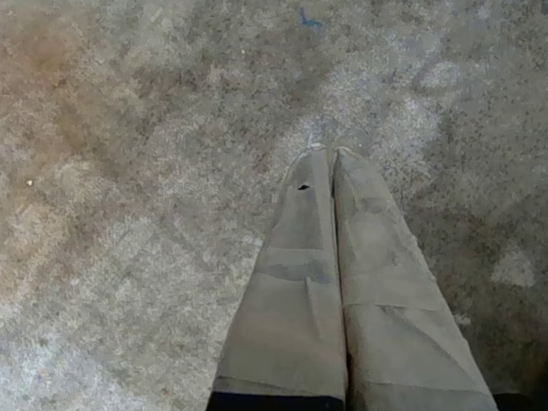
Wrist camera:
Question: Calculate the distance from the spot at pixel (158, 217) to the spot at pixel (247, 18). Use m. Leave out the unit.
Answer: 0.21

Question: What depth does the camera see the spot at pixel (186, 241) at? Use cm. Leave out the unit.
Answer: 53

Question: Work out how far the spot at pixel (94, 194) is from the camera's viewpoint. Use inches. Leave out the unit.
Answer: 21

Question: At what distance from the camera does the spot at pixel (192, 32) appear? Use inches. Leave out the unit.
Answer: 20

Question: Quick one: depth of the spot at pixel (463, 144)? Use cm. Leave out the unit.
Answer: 51

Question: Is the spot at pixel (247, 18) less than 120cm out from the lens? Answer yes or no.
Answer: yes

